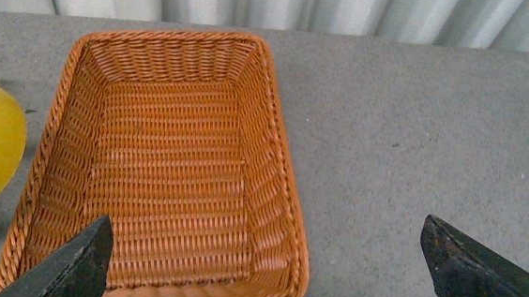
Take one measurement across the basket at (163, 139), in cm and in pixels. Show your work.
Physical span ≈ 23.8 cm
Opposite edges: (28, 176), (293, 176)
Span in the image = 293 - 28 = 265 px
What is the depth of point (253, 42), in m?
0.47
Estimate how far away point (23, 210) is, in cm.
31.1
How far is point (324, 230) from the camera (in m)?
0.39
